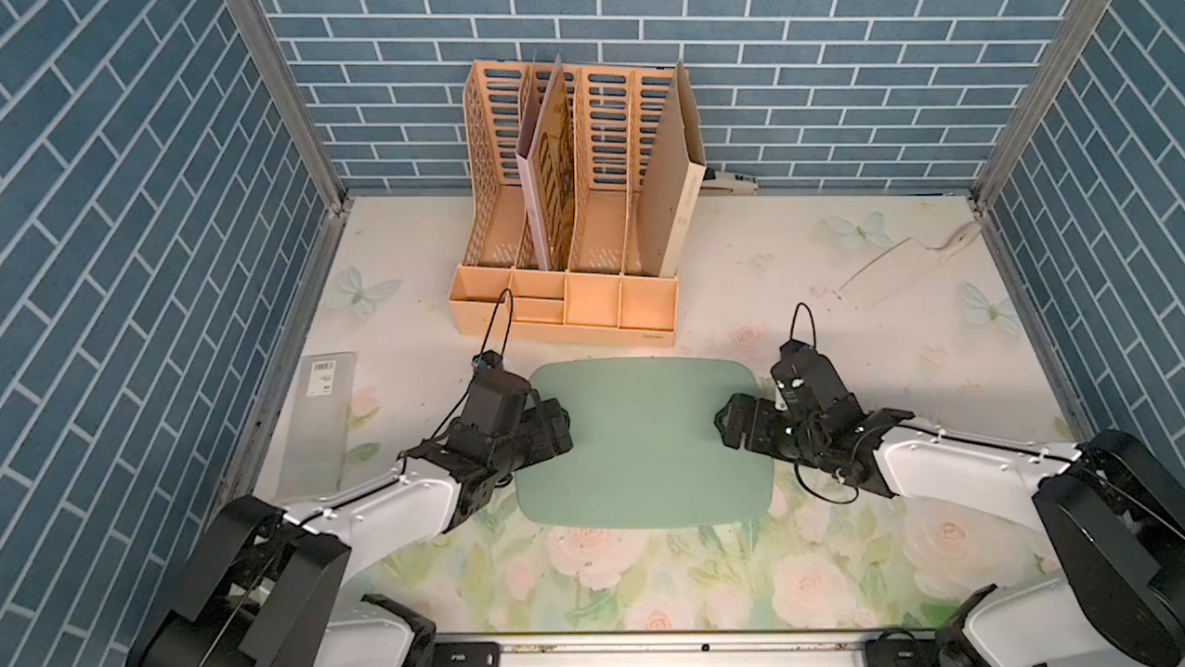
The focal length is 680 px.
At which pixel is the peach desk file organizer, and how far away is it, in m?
(575, 208), 1.062 m
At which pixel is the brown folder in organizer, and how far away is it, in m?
(549, 202), 0.959 m
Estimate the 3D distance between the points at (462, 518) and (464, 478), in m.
0.05
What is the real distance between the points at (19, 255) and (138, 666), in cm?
40.9
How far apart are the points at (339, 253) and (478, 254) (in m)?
0.25
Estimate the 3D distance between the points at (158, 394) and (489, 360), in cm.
38.4
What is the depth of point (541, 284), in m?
1.01
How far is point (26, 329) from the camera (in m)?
0.63
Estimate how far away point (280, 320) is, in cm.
110.7
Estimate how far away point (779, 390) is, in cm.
74.4
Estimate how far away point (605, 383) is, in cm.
99.5
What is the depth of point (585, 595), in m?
0.81
